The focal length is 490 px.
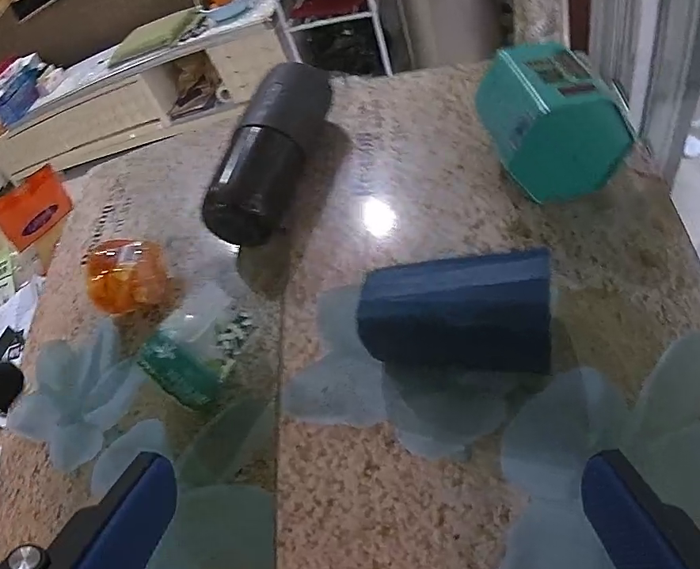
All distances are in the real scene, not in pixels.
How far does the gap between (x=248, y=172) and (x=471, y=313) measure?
222mm

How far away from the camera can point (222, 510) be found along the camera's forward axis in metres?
0.30

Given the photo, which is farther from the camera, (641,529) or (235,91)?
(235,91)

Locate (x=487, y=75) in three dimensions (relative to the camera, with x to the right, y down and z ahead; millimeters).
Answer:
(108, -171, 357)

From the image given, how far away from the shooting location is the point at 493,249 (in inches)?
14.14

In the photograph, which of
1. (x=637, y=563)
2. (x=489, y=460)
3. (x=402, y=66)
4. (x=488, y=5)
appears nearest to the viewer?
(x=637, y=563)

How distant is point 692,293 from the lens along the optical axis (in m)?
0.29

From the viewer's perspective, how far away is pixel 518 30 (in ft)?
4.50

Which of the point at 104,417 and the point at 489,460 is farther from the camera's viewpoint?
the point at 104,417

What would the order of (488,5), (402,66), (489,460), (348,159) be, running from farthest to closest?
(402,66) > (488,5) > (348,159) > (489,460)

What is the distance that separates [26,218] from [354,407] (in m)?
0.90

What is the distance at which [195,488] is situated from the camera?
317 mm

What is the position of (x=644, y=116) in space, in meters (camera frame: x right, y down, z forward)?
(0.777, -0.465, 1.073)

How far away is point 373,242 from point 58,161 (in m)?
2.37

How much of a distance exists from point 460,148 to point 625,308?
0.21 m

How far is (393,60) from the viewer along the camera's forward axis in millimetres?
1681

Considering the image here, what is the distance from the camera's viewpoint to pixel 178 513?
12.20 inches

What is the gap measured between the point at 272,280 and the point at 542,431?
0.24 meters

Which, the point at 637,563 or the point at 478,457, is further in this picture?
the point at 478,457

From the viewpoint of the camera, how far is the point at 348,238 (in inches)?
15.88

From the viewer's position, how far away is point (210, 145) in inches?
21.26

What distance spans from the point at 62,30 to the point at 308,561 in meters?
2.53

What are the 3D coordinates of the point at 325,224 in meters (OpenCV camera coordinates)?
(-0.021, -0.052, 0.419)
